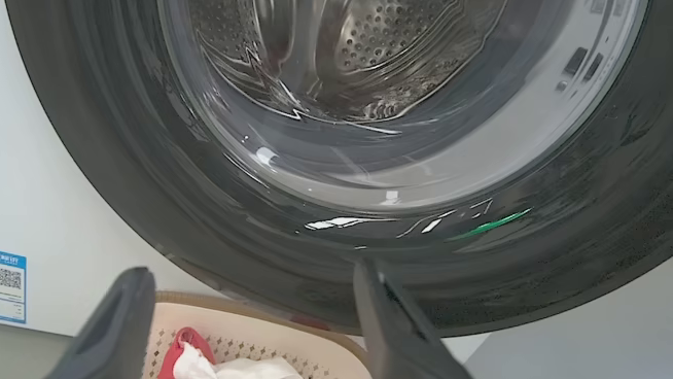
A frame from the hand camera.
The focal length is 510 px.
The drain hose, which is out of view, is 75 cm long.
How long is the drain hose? The drain hose is 75 cm long.
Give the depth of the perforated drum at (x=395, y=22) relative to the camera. Approx. 39.0 centimeters.
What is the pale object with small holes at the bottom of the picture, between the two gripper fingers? It is a laundry basket with some cloth in it.
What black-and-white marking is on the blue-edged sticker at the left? It has a square QR code printed on it.
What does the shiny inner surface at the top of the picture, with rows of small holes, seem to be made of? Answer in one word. Metal
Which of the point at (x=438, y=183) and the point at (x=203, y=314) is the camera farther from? The point at (x=203, y=314).
